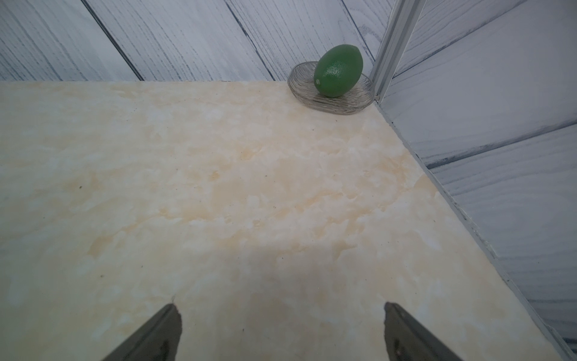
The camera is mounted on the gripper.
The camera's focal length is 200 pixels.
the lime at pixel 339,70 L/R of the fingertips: right
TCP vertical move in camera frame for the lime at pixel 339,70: up
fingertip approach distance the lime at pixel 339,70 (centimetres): 27
